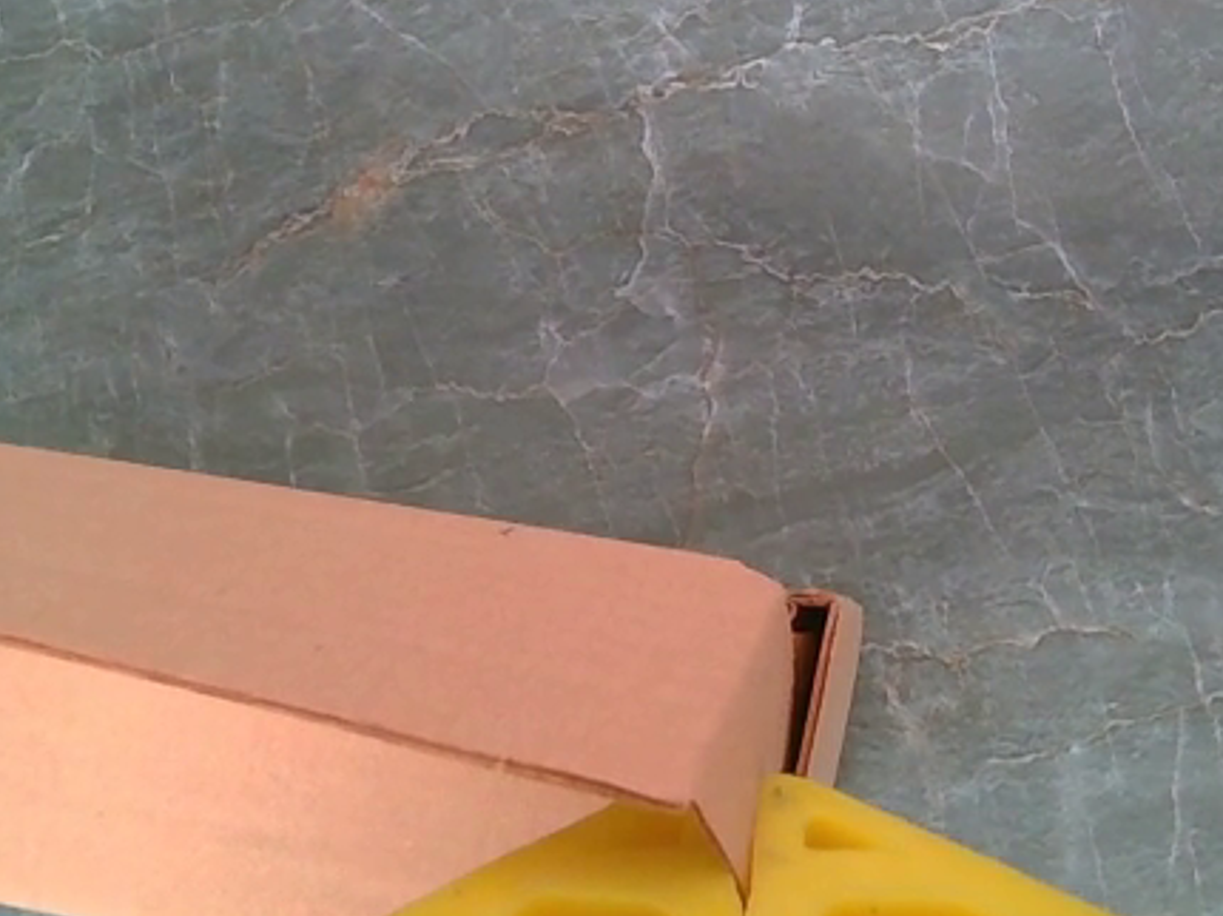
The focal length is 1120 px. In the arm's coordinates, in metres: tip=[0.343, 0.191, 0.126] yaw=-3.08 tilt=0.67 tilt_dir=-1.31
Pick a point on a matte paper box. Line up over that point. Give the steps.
Matte paper box: at (52, 678)
Going straight down, the gripper lands at: (855, 729)
Error right in the picture ≈ -0.056 m
Error up in the picture ≈ 0.012 m
Picture right, in the arm's axes = (cos(yaw), sin(yaw)) = (cos(-3.08), sin(-3.08)) = (-0.998, -0.062)
Picture up, in the arm's axes = (-sin(yaw), cos(yaw)) = (0.062, -0.998)
Move = error right · picture right + error up · picture up = -0.056 · (-0.998, -0.062) + 0.012 · (0.062, -0.998) = (0.057, -0.009) m
New position = tip + move = (0.343, 0.191) + (0.057, -0.009) = (0.400, 0.182) m
Distance to move = √(0.057² + (-0.009)²) = 0.058 m
Already lined up (within 0.02 m)? 0.058 ≥ 0.02, so no
